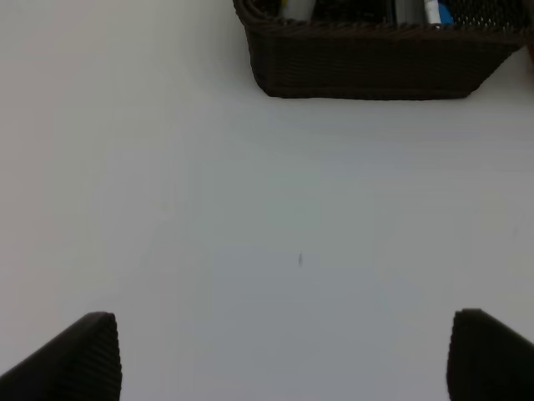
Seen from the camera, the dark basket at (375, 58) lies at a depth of 47.4 cm.
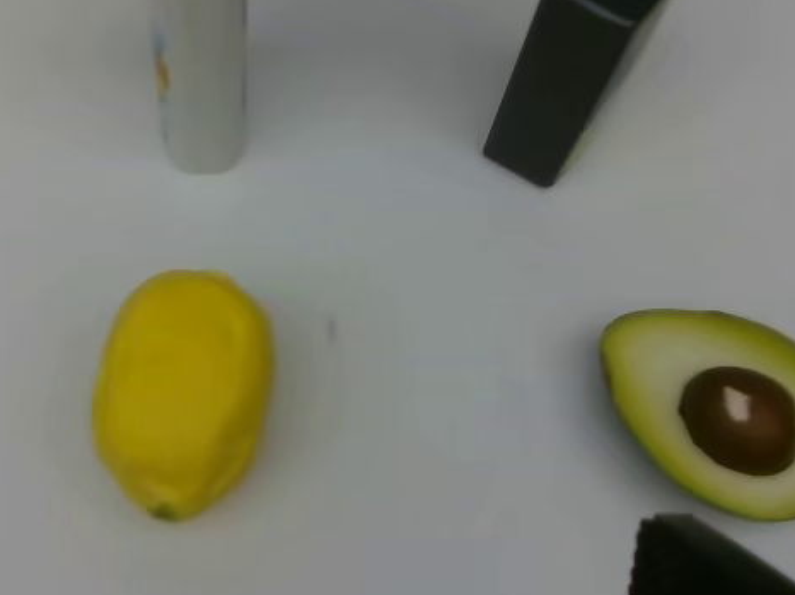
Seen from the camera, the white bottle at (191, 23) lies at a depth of 33.8 cm.
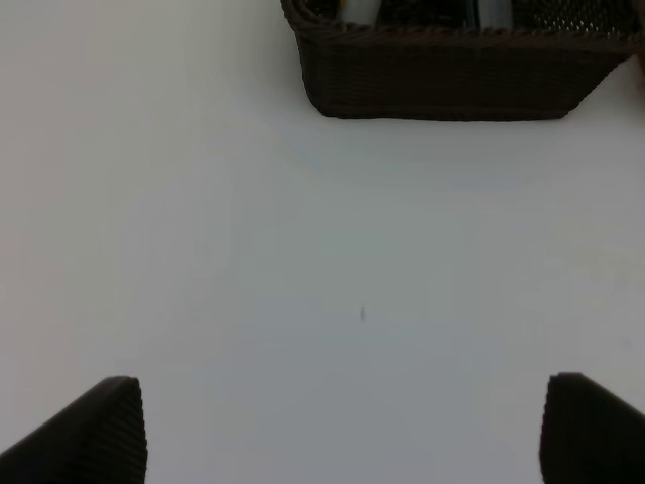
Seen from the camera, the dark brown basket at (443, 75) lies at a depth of 47.7 cm.
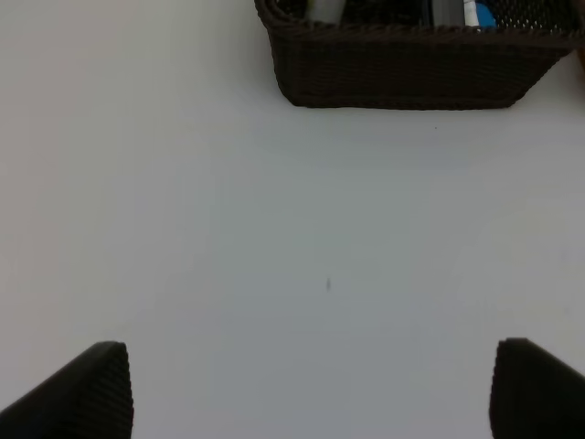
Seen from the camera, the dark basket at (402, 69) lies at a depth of 47.8 cm.
